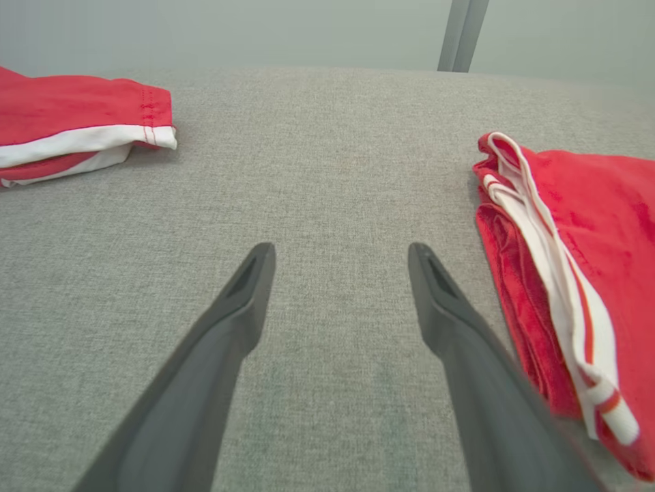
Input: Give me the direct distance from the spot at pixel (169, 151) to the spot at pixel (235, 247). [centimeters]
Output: Roughly 10.6 cm.
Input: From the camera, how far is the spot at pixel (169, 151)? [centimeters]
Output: Roughly 23.1 cm from the viewpoint.
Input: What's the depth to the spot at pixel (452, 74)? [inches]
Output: It's about 14.3 in away.
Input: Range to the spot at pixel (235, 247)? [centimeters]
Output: I'd say 17.6 cm.
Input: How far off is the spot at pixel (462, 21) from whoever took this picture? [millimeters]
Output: 566 mm, roughly.
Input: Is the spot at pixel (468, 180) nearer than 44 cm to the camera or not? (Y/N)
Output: Y
